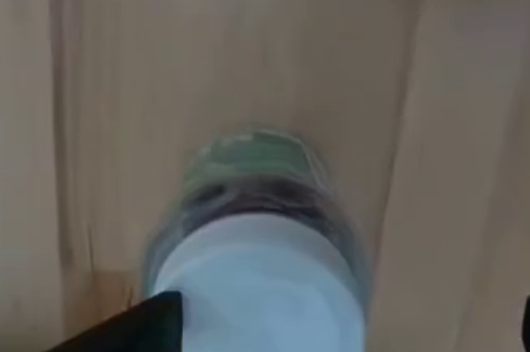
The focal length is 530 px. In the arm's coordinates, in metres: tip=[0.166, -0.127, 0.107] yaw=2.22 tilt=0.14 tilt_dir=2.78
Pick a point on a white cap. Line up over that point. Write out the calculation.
White cap: pixel (273, 315)
Going straight down, the gripper lands at: (355, 305)
Gap right in the image ≈ -0.018 m
Gap up in the image ≈ -0.001 m
Image right, in the arm's axes = (cos(yaw), sin(yaw)) = (cos(2.22), sin(2.22)) = (-0.605, 0.797)
Image up, in the arm's axes = (-sin(yaw), cos(yaw)) = (-0.797, -0.605)
Move = gap right × image right + gap up × image up = -0.018 × (-0.605, 0.797) + (-0.001) × (-0.797, -0.605) = (0.012, -0.014) m
Goal = tip + move = (0.166, -0.127) + (0.012, -0.014) = (0.178, -0.141) m
Length of the move = √(0.012² + (-0.014)²) = 0.018 m
Lined up before moving (within 0.02 m)? 0.018 < 0.02, so yes
